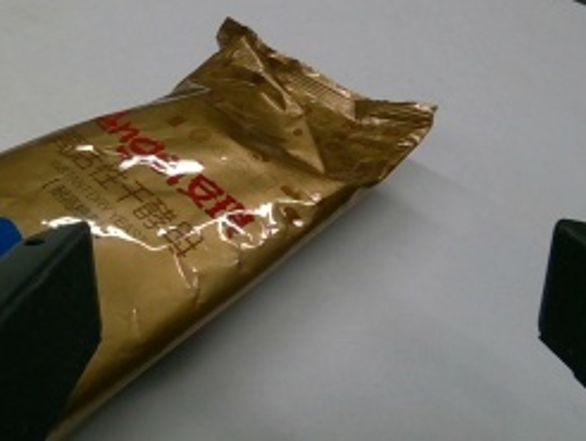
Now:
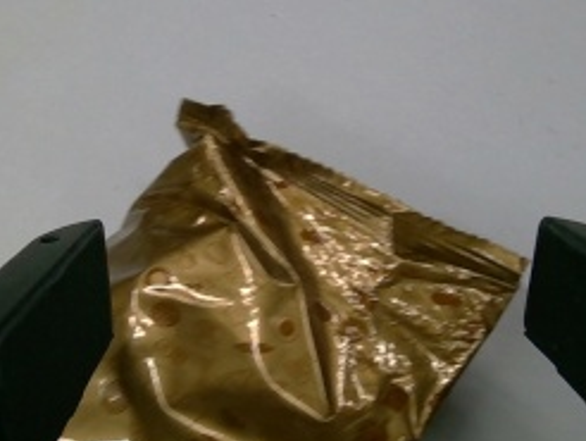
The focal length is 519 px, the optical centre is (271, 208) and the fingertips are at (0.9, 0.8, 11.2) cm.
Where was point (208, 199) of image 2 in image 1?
[244, 72]
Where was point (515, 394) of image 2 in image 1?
[410, 204]
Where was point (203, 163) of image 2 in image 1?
[241, 50]
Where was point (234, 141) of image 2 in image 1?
[260, 46]
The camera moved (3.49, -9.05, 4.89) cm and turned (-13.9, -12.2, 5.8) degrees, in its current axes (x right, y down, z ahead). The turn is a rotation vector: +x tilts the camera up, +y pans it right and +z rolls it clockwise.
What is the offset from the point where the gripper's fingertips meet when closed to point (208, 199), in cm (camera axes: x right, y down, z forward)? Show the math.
Same point in image 1: (244, 72)
Lens distortion: small
Corrected for the turn = (244, 72) rotated by (13.9, 12.2, -5.8) degrees = (336, -79)
Disparity in y = -79 - 199 = -278 px
Pixels from centre = -79 - 208 = -287 px
Depth = (focal length * move down - pixels from centre * move ahead) / disparity = (519 * (-9.05) - (-287) * 4.89) / (-278) = (-4696.95 - (-1403.43)) / (-278) = -3293.52 / (-278) = 11.8 cm
Right of the camera = (x - centre x) * depth / focal length = (208 - 271) * 11.8 / 519 = -1.4 cm
Down from the camera = (y - centre y) * depth / focal length = (199 - 208) * 11.8 / 519 = -0.2 cm
From the fingertips = (right, down, depth) - fingertips = (-1.4, -0.2, 11.8) - (0.9, 0.8, 11.2) = (-2.3, -1.0, 0.6) cm
Would the fingertips close on that exact spot? maybe
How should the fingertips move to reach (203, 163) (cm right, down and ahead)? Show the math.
Same point in image 1: (241, 50)
Lens distortion: small
Corrected for the turn = (241, 50) rotated by (13.9, 12.2, -5.8) degrees = (331, -105)
Disparity in y = -105 - 163 = -268 px
Pixels from centre = -105 - 208 = -313 px
Depth = (focal length * move down - pixels from centre * move ahead) / disparity = (519 * (-9.05) - (-313) * 4.89) / (-268) = (-4696.95 - (-1530.57)) / (-268) = -3166.38 / (-268) = 11.8 cm
Right of the camera = (x - centre x) * depth / focal length = (203 - 271) * 11.8 / 519 = -1.5 cm
Down from the camera = (y - centre y) * depth / focal length = (163 - 208) * 11.8 / 519 = -1.0 cm
From the fingertips = (right, down, depth) - fingertips = (-1.5, -1.0, 11.8) - (0.9, 0.8, 11.2) = (-2.4, -1.8, 0.6) cm
Would the fingertips close on that exact spot? maybe
